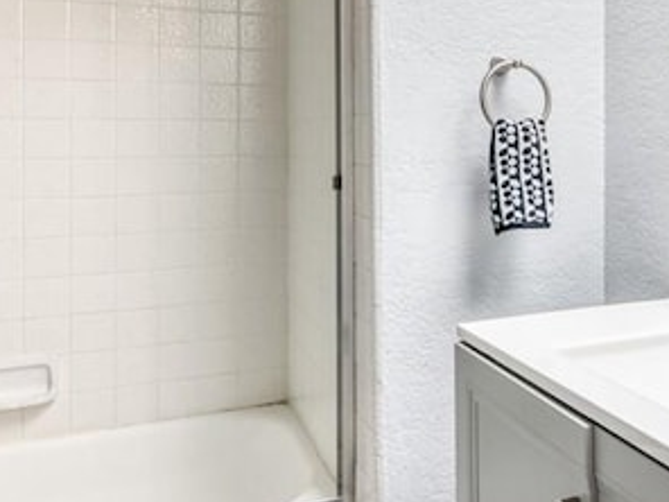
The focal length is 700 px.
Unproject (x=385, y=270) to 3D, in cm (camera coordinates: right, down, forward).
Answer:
(11, 4, 149)

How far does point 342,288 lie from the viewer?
1.68 m

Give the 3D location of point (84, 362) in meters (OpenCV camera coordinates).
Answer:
(-0.76, 0.33, 2.43)

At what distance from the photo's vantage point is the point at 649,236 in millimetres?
1425

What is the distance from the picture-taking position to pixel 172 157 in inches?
95.0

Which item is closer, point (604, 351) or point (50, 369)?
point (604, 351)

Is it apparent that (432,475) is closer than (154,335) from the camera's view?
Yes

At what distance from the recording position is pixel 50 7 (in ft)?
7.36

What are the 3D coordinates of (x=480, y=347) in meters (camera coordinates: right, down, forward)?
(0.24, 0.16, 1.15)

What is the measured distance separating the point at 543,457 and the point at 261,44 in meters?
1.84

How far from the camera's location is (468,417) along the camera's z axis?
3.93ft

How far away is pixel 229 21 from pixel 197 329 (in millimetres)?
1038

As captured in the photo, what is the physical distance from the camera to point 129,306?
96.3 inches

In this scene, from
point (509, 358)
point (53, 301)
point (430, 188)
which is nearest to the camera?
point (509, 358)

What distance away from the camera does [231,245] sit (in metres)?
2.50

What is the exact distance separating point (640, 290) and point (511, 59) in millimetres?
589

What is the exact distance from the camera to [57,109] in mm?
2301

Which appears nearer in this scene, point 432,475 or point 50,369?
point 432,475

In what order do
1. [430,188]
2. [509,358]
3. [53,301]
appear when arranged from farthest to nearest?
[53,301]
[430,188]
[509,358]

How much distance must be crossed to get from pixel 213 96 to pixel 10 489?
130 centimetres

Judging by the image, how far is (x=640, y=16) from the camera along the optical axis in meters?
1.39

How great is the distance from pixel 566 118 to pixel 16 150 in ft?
5.46

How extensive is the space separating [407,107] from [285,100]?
1051 millimetres
